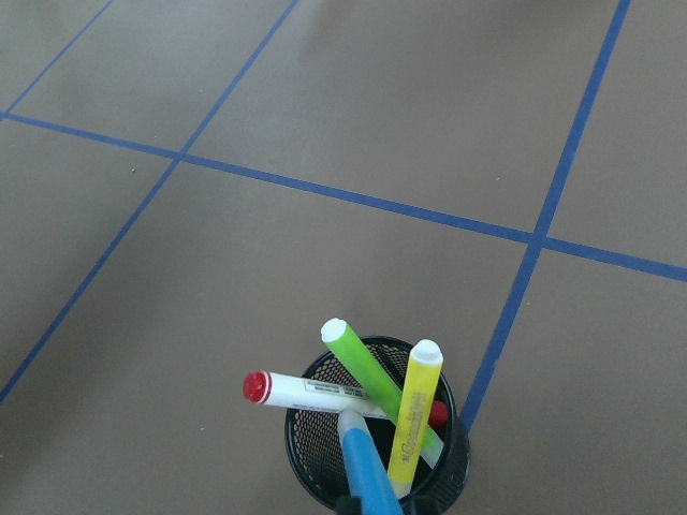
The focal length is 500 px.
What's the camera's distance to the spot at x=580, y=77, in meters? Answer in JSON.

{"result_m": 0.443}

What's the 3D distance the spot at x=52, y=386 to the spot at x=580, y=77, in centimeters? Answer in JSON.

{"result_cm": 55.8}

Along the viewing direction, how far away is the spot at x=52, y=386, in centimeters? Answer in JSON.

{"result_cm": 45.7}

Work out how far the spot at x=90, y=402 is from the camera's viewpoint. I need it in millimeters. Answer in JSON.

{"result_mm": 433}

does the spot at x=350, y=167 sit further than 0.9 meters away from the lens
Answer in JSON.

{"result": false}

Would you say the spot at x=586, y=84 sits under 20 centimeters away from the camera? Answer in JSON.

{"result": false}

